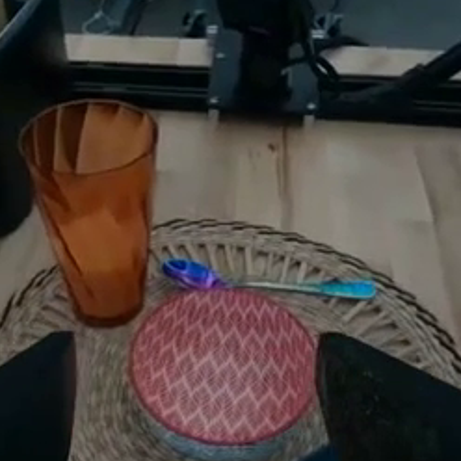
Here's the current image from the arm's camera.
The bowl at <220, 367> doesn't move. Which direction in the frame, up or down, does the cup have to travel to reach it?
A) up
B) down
B)
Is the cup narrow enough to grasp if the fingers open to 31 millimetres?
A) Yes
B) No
B)
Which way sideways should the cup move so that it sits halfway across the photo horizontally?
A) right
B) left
A)
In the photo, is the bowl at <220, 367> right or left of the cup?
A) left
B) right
B)
